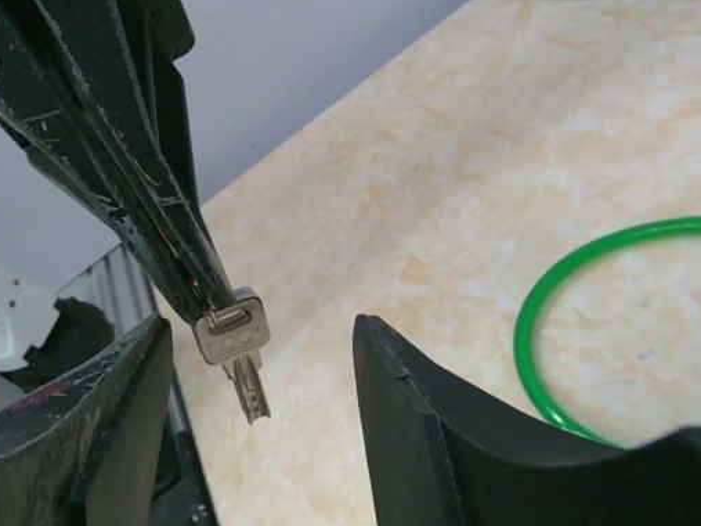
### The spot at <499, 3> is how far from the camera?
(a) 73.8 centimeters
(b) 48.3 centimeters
(a)

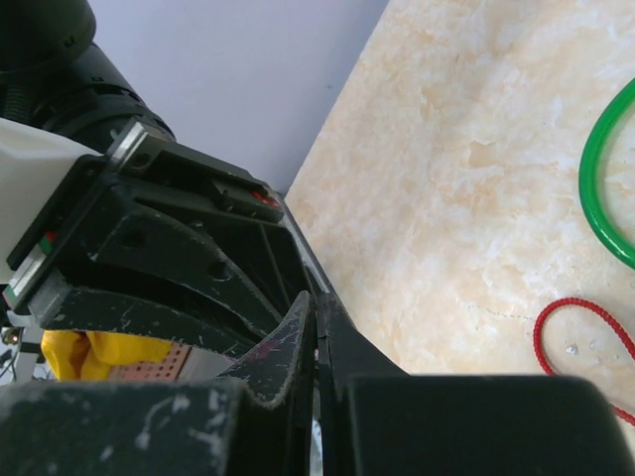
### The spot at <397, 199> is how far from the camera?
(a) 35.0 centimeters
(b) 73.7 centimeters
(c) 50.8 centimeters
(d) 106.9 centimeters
(c)

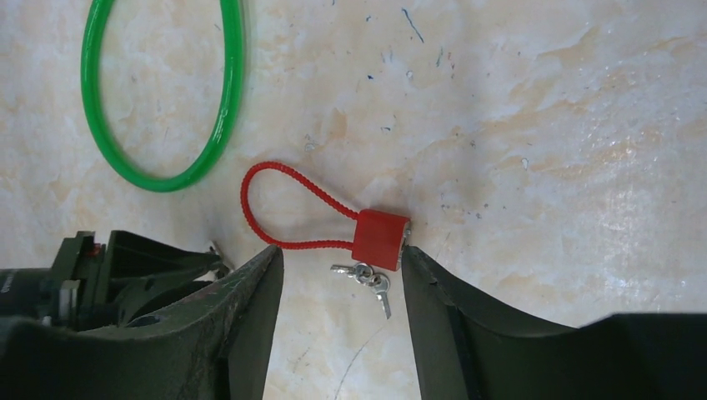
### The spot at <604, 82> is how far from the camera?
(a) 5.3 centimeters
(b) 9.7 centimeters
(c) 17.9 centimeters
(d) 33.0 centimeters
(c)

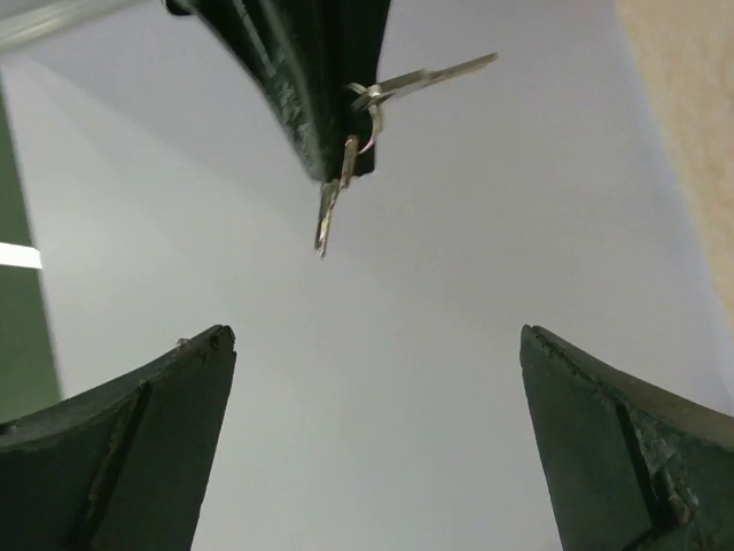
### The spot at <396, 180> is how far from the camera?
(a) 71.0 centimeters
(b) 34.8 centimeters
(a)

